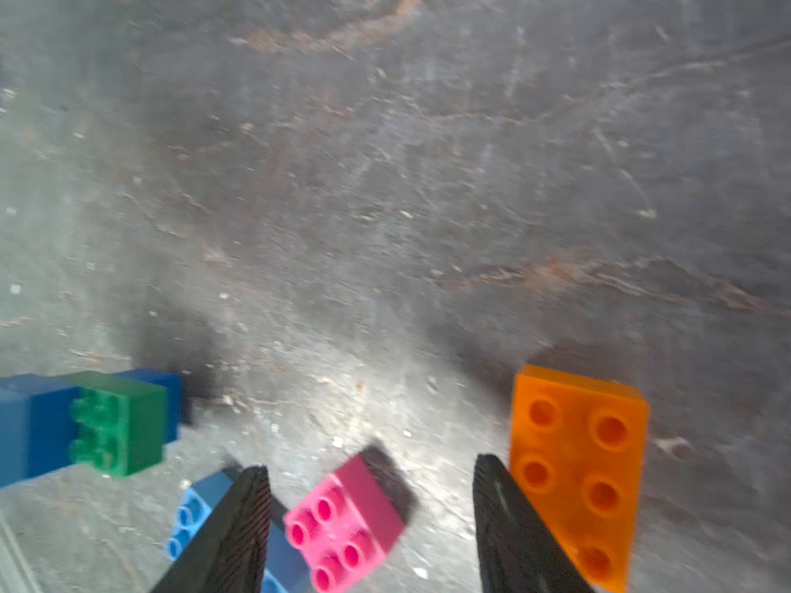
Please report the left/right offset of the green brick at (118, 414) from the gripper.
Left by 0.102 m.
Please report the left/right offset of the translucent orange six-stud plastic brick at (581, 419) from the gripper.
Right by 0.058 m.
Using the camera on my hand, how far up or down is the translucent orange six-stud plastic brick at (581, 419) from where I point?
Up by 0.009 m.
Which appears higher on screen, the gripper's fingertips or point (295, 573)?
The gripper's fingertips.
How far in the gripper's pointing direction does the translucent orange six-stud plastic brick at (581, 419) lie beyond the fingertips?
0.015 m.
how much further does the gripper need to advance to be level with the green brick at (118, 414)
0.057 m.
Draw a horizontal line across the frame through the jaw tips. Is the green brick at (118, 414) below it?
No.
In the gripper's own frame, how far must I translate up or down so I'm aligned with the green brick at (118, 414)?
Down by 0.031 m.
